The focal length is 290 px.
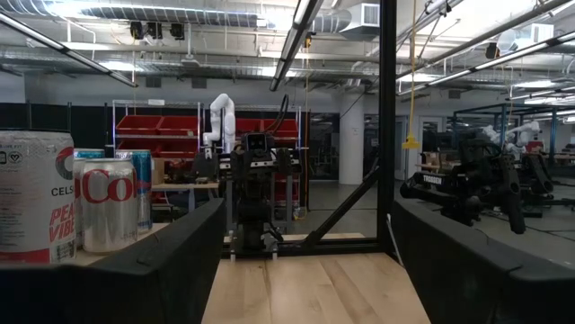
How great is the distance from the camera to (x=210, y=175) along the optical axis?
2911mm

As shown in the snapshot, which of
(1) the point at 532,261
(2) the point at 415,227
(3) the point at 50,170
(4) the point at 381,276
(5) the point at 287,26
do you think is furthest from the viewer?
(5) the point at 287,26

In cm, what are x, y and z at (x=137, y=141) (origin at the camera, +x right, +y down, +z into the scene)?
(-208.9, -31.9, 396.8)

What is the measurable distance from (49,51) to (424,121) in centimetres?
610.3

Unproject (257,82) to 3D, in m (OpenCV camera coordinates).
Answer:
(-0.567, -1.461, 5.149)

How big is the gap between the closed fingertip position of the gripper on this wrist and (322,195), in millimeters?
4710

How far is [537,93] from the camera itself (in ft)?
16.613

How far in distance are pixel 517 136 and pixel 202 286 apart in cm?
612.3

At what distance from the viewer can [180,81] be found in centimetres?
498.2

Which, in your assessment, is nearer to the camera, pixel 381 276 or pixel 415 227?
pixel 415 227

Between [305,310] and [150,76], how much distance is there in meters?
5.312

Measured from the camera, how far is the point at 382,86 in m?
0.799

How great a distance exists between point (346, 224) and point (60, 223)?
2817 mm

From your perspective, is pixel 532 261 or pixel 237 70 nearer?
pixel 532 261

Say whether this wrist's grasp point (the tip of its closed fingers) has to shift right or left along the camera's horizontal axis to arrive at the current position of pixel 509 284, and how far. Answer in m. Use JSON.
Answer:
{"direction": "right", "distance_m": 0.034}

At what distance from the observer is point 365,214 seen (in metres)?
3.225

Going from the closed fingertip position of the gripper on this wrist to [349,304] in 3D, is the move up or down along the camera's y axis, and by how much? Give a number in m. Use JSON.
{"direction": "down", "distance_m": 0.238}

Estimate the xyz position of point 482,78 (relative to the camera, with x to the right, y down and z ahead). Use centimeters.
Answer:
(331.4, -148.3, 495.9)

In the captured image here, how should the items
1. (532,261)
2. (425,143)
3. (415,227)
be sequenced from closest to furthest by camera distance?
(532,261), (415,227), (425,143)

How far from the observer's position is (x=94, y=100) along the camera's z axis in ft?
15.461

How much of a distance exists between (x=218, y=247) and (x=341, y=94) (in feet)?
18.312

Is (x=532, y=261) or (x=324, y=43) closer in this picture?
(x=532, y=261)

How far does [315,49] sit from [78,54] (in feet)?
11.206

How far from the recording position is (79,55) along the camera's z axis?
4109 millimetres

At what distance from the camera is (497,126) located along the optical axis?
5242mm

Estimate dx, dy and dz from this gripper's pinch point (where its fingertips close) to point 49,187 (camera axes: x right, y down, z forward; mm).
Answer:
(-228, 2, 153)

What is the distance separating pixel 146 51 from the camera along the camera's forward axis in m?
4.255
